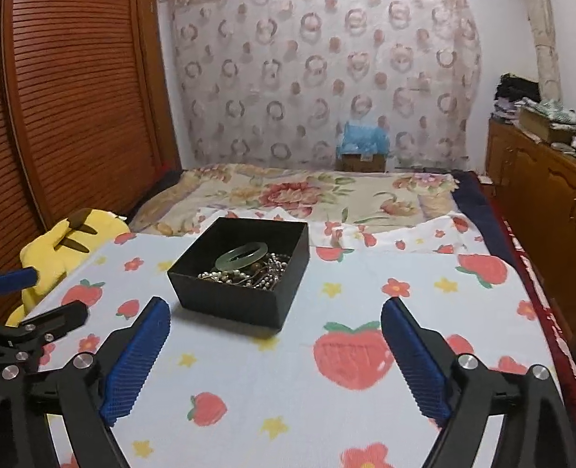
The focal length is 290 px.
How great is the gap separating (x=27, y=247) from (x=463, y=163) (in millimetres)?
2459

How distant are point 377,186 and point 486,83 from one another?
139.0cm

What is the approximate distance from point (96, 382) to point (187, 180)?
54.71 inches

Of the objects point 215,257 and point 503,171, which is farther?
point 503,171

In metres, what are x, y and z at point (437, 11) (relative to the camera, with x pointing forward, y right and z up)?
(1.339, 1.056, 1.511)

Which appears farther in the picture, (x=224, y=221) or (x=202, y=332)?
(x=224, y=221)

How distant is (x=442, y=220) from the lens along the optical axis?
874 millimetres

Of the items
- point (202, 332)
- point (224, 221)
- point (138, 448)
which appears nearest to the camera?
point (138, 448)

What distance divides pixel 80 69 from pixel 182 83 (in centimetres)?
141.1

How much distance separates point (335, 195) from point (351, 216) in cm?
17.9

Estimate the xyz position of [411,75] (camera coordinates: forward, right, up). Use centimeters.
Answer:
(166.9, 87.5, 109.1)

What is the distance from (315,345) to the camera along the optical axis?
27.0 cm

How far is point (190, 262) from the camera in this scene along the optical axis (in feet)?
1.11

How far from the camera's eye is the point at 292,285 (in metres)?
0.32

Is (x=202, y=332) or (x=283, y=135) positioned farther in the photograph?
(x=283, y=135)

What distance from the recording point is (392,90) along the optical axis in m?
1.77

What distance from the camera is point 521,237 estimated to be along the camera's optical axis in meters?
1.31

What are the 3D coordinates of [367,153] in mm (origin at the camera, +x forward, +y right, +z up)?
(1869, 543, 545)

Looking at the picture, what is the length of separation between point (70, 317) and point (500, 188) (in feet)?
7.30

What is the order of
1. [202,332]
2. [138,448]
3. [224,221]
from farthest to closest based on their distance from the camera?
[224,221] > [202,332] > [138,448]

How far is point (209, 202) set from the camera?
1.22 meters

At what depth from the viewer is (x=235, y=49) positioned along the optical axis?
181.5cm

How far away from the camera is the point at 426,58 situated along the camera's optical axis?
1560 millimetres
